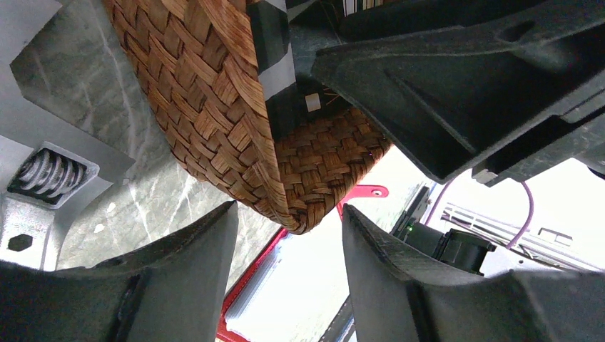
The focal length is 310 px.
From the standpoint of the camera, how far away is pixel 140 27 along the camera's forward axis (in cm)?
10.0

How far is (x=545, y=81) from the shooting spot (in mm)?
101

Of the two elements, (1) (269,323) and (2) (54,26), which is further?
(1) (269,323)

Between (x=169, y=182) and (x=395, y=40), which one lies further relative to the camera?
(x=169, y=182)

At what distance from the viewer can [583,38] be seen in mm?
89

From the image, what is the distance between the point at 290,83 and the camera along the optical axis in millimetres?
176

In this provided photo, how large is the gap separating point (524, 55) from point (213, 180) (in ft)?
0.40

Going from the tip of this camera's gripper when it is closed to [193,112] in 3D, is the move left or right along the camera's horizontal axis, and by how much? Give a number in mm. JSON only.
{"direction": "left", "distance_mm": 33}

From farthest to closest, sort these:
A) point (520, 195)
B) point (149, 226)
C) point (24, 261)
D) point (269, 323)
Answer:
point (520, 195) → point (269, 323) → point (149, 226) → point (24, 261)

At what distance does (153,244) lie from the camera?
0.300 ft

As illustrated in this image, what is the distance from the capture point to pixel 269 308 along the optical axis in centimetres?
25.7

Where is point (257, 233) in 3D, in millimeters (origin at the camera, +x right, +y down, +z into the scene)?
(-34, 46, 235)

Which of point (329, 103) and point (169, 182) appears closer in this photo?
point (169, 182)

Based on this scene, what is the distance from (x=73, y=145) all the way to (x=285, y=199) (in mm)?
79

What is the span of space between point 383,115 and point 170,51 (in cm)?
9.2

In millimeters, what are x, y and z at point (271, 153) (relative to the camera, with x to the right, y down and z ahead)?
(-10, -6, 99)

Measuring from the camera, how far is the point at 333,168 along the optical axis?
0.16 meters

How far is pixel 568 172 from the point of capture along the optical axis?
1.924 ft

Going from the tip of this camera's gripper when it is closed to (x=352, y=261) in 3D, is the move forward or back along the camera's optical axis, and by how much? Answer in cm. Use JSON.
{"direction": "back", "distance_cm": 3.5}

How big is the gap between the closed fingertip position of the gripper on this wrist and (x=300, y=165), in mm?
27

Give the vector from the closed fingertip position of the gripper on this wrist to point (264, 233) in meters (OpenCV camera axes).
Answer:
(-0.023, 0.030, 0.092)

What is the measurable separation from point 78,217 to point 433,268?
0.14 meters

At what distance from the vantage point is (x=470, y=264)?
0.45 metres

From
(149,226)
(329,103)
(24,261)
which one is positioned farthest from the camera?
(329,103)

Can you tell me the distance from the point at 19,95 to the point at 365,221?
0.397ft

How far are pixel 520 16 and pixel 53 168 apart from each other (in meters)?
0.17

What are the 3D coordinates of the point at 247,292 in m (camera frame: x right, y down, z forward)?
(-0.041, 0.091, 0.234)
